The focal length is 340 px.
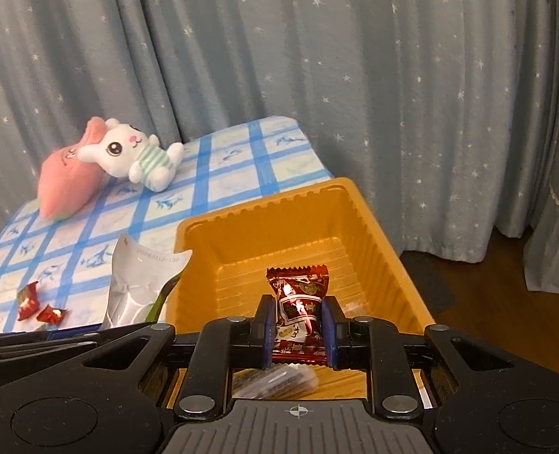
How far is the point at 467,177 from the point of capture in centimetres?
102.3

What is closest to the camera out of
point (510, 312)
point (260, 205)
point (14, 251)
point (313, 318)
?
point (313, 318)

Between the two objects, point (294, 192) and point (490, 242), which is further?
point (490, 242)

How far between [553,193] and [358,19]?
2.842 feet

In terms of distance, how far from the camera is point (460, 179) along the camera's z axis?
1.042 m

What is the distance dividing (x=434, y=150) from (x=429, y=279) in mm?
501

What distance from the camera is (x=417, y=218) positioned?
120.9 centimetres

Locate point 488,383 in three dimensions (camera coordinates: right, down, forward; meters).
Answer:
(0.042, 0.033, 0.057)

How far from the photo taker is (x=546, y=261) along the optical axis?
0.976 meters

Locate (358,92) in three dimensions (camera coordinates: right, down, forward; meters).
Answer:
(0.198, -0.343, 0.825)

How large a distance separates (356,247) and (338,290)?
0.164 feet

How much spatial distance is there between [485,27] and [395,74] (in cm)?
31.2

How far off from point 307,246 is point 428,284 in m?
0.976

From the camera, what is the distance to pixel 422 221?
3.971 ft

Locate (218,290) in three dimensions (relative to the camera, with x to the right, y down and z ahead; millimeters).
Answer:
(-72, 73, 398)

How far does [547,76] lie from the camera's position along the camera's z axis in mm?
800

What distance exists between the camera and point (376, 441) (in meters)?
0.047

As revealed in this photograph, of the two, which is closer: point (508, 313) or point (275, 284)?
point (275, 284)

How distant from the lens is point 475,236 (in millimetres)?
1143

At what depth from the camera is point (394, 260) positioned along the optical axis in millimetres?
286

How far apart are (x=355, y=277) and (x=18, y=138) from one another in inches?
36.17

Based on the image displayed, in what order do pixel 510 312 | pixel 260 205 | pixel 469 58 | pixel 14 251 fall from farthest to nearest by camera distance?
pixel 510 312
pixel 469 58
pixel 14 251
pixel 260 205

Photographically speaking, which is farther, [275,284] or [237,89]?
[237,89]
